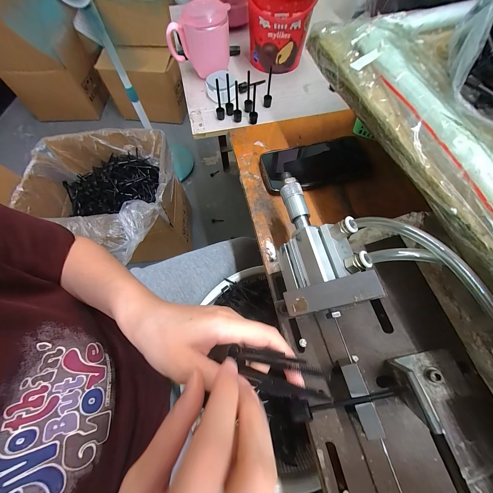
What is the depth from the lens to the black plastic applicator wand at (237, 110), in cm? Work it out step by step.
Opposite edges: (237, 81), (237, 122)
Actual size across the view ≈ 7.1 cm
Size in the image = 122 - 81 = 41 px
Focal length ≈ 210 px
Distance from the camera = focal length × actual size / size in the image = 210 × 7.1 / 41 = 36.4 cm
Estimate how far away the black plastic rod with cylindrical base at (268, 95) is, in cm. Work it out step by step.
Opposite edges: (270, 66), (268, 108)
Actual size across the view ≈ 7.5 cm
Size in the image = √((270 - 268)² + (108 - 66)²) = 42 px
Distance from the camera = focal length × actual size / size in the image = 210 × 7.5 / 42 = 37.5 cm
